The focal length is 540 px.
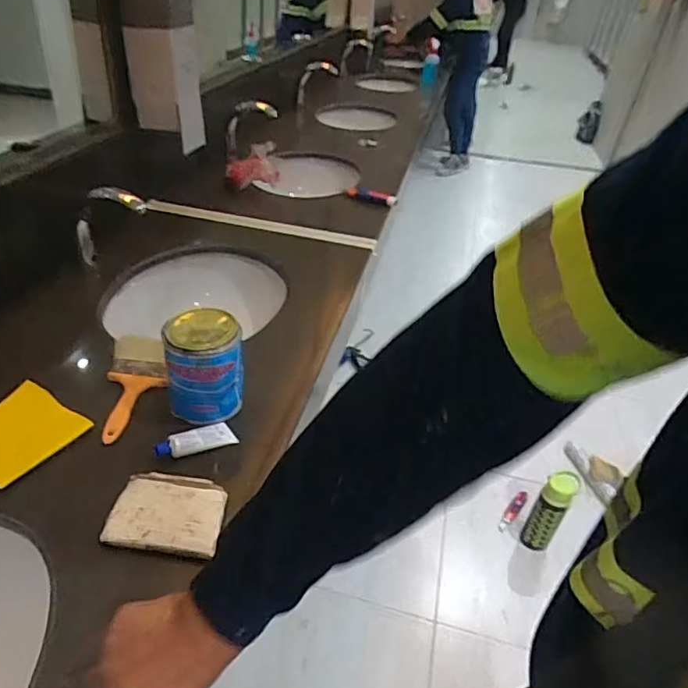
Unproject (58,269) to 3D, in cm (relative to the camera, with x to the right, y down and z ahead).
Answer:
(-57.0, -14.8, 105.0)

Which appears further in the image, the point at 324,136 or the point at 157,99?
the point at 324,136

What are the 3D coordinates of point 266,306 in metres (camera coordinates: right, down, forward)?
(-0.186, -0.084, 1.273)

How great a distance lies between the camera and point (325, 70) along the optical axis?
7.979 feet

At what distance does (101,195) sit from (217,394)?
1.734 feet

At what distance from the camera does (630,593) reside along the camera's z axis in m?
0.272

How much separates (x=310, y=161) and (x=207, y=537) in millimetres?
1577

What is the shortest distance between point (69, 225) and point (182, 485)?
67.6cm

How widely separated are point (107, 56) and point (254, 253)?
1.648 feet

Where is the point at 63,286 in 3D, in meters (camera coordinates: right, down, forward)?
(-0.567, -0.115, 1.060)

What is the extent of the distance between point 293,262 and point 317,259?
5.6cm

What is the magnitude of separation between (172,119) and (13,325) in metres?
0.630

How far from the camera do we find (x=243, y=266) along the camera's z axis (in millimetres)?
1274

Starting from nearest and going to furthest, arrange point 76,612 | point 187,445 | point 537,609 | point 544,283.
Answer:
point 544,283, point 76,612, point 187,445, point 537,609

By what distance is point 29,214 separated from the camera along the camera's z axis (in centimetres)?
99.1

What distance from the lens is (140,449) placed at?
719 mm

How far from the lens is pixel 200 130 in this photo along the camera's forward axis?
1341 millimetres

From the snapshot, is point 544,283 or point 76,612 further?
point 76,612

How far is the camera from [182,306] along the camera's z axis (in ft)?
3.950

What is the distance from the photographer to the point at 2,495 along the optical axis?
60.3 centimetres

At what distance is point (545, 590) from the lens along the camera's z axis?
153.1 cm

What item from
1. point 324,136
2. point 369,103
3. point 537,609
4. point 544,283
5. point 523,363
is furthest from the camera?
point 369,103

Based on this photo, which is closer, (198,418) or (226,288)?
(198,418)
